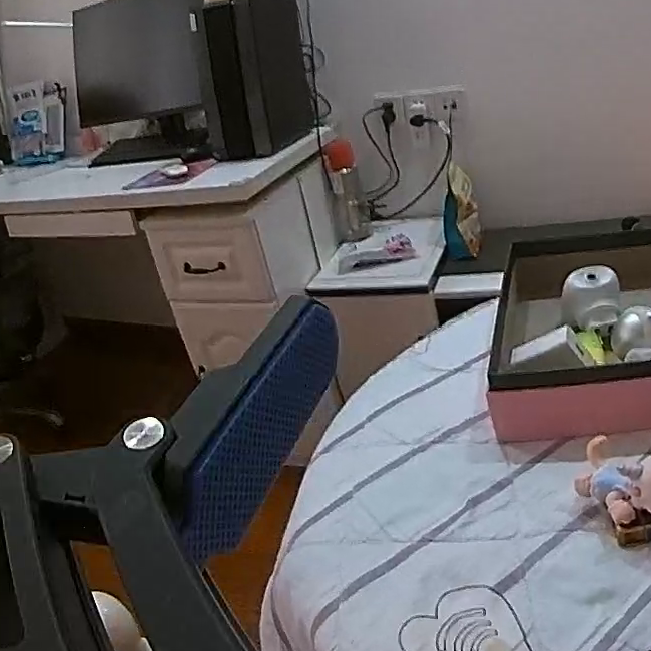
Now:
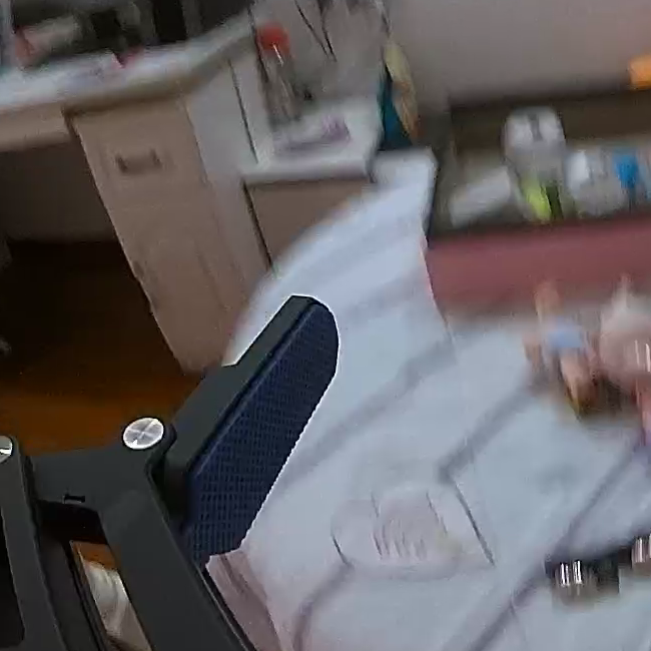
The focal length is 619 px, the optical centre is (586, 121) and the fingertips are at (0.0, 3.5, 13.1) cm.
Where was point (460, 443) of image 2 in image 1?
[514, 566]
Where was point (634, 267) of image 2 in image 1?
out of view
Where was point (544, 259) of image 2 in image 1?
[596, 404]
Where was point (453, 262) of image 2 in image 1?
[513, 404]
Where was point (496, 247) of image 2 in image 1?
[552, 390]
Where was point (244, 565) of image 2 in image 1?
out of view
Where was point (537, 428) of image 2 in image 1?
[583, 554]
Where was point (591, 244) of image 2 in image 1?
[639, 388]
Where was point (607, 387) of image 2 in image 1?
[647, 521]
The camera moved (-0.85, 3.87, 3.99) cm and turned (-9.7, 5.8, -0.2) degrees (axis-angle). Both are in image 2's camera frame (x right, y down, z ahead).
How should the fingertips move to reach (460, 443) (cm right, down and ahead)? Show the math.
In image 1: (514, 566)
Lens distortion: too large to triangulate
Depth ≈ 27.1 cm
Right of the camera ≈ -6.2 cm
Down from the camera ≈ 15.9 cm
From the fingertips = (right, down, depth) - fingertips = (-6.2, 15.9, 27.1) - (0.0, 3.5, 13.1) = (-6.2, 12.4, 14.0) cm
Would closing now pinch that exact spot? no
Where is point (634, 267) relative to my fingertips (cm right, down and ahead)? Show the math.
In image 1: out of view, so can't triangulate
Depth ≈ 39.2 cm
Right of the camera ≈ 3.1 cm
Down from the camera ≈ 9.5 cm
From the fingertips = (right, down, depth) - fingertips = (3.1, 9.5, 39.2) - (0.0, 3.5, 13.1) = (3.1, 6.0, 26.1) cm
Would closing now pinch that exact spot? no
